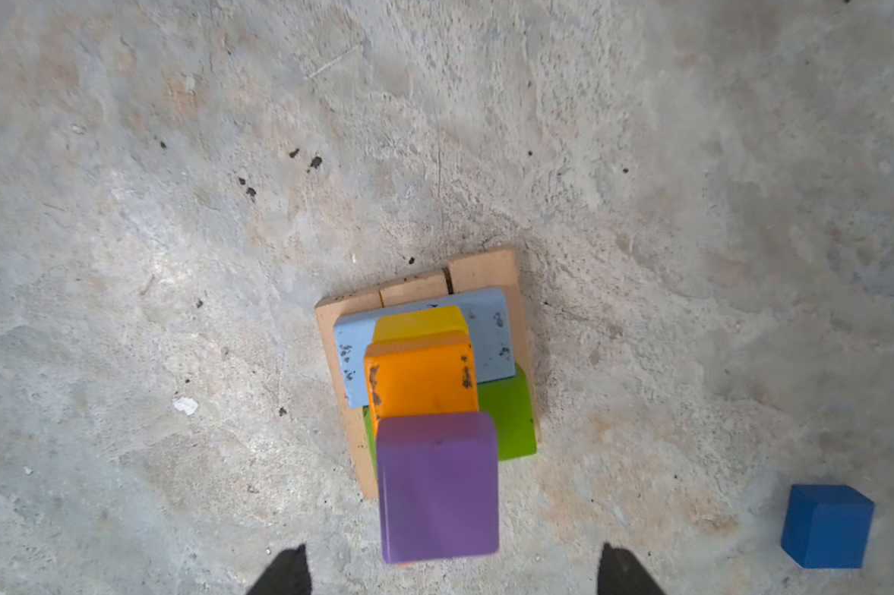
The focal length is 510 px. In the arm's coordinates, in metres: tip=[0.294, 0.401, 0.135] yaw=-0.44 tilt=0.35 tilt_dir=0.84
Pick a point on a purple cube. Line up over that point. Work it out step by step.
Purple cube: pixel (437, 486)
Spot straight below the gripper: (433, 500)
Offset right in the image ≈ 0.001 m
Offset up in the image ≈ 0.003 m
Image right, in the arm's axes = (cos(yaw), sin(yaw)) = (cos(-0.44), sin(-0.44)) = (0.905, -0.426)
Image up, in the arm's axes = (-sin(yaw), cos(yaw)) = (0.426, 0.905)
Move = offset right × image right + offset up × image up = 0.001 × (0.905, -0.426) + 0.003 × (0.426, 0.905) = (0.002, 0.002) m
New position = tip + move = (0.294, 0.401) + (0.002, 0.002) = (0.296, 0.403) m
Distance to move = √(0.002² + 0.002²) = 0.003 m
Already lined up (within 0.02 m)? 0.003 < 0.02, so yes
